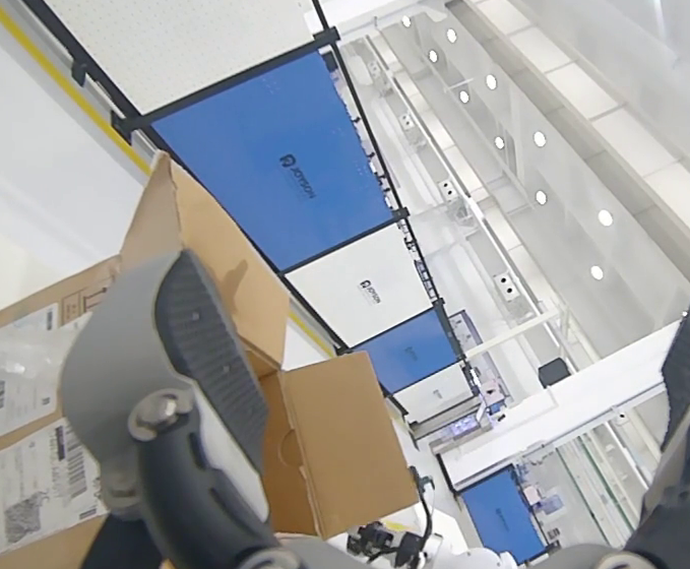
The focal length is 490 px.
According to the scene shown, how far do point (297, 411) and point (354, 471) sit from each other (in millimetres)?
116

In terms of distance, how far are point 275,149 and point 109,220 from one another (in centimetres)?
107.4

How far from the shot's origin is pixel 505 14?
620.4 cm

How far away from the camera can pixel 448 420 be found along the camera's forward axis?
6610mm

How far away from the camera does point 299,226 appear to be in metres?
3.497

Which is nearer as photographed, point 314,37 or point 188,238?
point 188,238

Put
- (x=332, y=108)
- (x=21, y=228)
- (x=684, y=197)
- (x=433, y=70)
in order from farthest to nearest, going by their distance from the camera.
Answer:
(x=433, y=70) > (x=684, y=197) > (x=332, y=108) > (x=21, y=228)

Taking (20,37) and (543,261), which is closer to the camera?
(20,37)

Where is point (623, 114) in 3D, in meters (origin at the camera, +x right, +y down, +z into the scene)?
(3.259, -2.032, 5.180)

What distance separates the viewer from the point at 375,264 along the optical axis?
403.7cm

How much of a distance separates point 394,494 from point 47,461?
14.73 inches

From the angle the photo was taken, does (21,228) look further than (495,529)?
No

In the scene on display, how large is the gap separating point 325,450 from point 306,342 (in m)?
3.537

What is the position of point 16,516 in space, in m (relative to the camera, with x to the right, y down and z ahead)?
(-0.221, 0.157, 0.371)

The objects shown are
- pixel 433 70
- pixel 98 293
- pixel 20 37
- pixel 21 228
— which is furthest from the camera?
pixel 433 70

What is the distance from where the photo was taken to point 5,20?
2.034m

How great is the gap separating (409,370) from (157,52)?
4.120 meters

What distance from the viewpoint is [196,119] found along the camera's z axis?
2684 millimetres

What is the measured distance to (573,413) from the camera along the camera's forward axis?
551.6 cm

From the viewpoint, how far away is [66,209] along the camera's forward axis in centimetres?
193.5

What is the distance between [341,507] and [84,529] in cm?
32.7

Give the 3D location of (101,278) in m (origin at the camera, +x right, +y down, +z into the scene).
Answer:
(-0.208, -0.005, 0.462)

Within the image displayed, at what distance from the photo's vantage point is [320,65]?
2.568m
